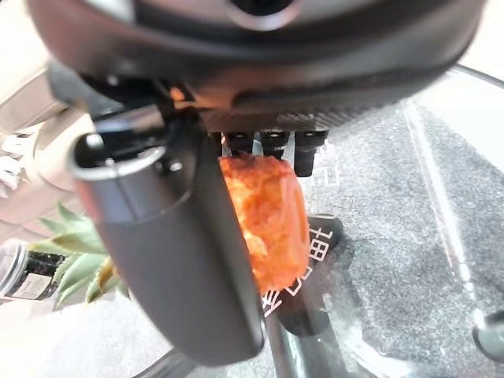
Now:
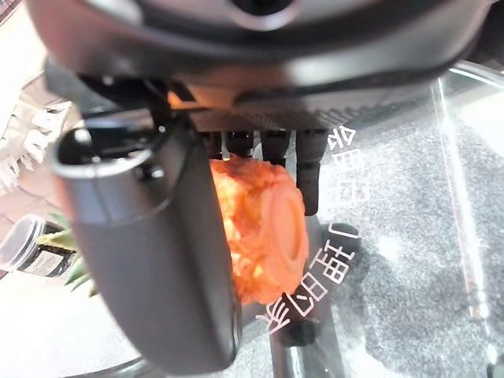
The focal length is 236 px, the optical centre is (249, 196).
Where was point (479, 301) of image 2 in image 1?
[458, 271]
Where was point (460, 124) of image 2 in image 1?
[421, 110]
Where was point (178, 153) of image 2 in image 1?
moved
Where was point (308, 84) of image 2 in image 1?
on the gripper
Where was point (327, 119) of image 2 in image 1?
on the gripper
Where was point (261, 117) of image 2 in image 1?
on the gripper
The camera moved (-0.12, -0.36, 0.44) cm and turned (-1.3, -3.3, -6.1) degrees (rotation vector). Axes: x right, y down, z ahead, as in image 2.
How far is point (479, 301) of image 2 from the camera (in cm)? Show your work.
Match in image 1: (458, 271)
Lens distortion: too large to triangulate
Estimated depth ≈ 12.7 cm
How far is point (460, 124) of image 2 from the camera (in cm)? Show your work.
Match in image 1: (421, 110)
Lens distortion: small
Without the rotation = (421, 110) rotated by (1.3, 3.3, 6.1) degrees = (453, 120)
Parallax in x = 453 − 460 = -7 px, too small to triangulate
Estimated depth ≈ 17.3 cm
